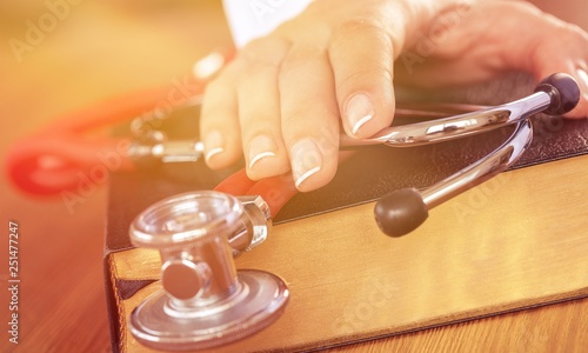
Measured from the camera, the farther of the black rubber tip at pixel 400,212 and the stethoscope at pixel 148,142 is the stethoscope.
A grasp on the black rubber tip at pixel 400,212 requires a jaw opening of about 13mm.
